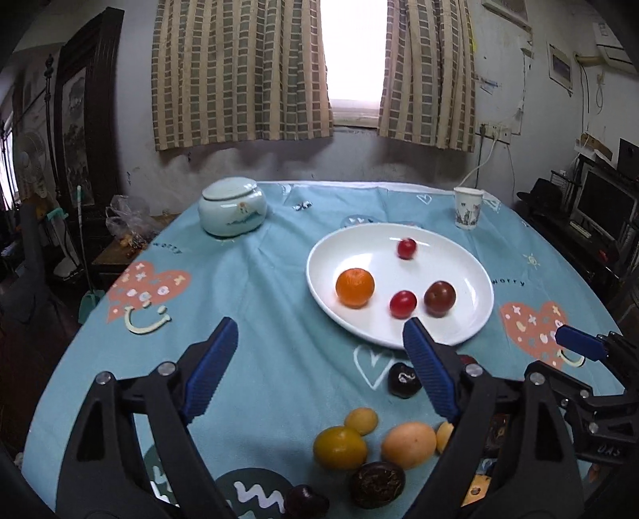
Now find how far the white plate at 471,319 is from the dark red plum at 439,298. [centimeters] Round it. Best guess: 6 cm.
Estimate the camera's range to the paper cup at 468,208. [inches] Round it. 18 in.
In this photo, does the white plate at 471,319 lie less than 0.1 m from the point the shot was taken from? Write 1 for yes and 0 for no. 0
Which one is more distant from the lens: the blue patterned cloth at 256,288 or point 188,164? Point 188,164, it's more distant.
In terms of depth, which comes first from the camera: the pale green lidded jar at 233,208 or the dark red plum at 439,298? It looks like the dark red plum is nearer.
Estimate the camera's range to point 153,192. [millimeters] About 1148 mm from the camera.
